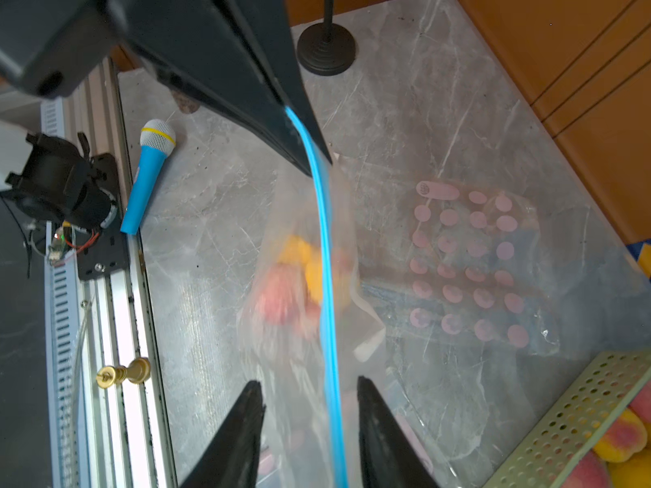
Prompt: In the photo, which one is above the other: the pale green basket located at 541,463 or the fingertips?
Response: The fingertips

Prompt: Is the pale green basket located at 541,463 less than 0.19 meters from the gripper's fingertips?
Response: Nope

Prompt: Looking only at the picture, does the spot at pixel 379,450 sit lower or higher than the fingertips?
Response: Lower

